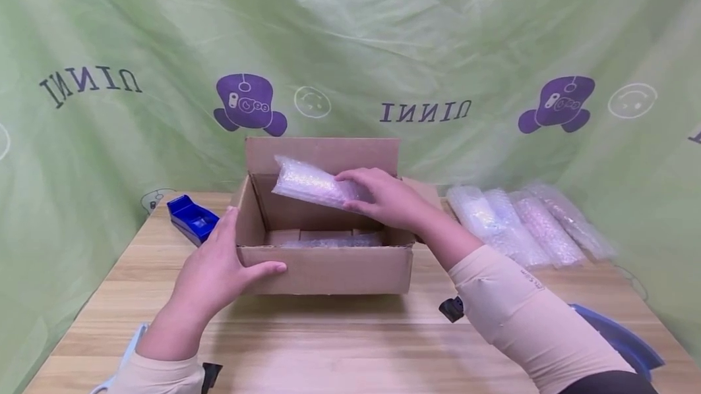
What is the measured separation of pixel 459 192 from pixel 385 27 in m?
0.44

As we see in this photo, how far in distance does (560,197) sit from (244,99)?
2.395 feet

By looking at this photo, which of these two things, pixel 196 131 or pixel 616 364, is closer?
pixel 616 364

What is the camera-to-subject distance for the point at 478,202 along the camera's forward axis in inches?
27.67

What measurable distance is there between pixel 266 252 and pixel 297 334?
0.18m

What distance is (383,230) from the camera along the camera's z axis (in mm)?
653

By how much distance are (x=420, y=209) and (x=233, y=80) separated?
40.4cm

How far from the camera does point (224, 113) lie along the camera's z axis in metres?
0.57

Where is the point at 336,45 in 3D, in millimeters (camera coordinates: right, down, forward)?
(-22, -261, 473)

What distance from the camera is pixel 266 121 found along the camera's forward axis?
589 mm

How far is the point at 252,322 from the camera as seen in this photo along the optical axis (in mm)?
517

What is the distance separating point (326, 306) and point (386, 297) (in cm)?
11.3

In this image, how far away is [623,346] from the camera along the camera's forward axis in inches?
17.58

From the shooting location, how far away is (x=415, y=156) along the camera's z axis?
67.2cm

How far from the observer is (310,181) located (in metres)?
0.47

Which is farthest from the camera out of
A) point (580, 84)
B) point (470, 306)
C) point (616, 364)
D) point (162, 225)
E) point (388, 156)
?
point (162, 225)

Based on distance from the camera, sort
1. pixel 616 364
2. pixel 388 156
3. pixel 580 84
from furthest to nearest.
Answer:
1. pixel 580 84
2. pixel 388 156
3. pixel 616 364

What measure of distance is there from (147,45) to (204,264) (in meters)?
0.42

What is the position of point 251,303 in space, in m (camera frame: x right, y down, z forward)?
(-0.179, 0.214, 0.556)

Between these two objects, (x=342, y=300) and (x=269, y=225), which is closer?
(x=342, y=300)

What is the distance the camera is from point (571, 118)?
2.106 ft

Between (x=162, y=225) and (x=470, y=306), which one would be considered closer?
(x=470, y=306)

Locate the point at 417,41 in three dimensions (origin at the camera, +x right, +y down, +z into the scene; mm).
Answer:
(103, -266, 472)
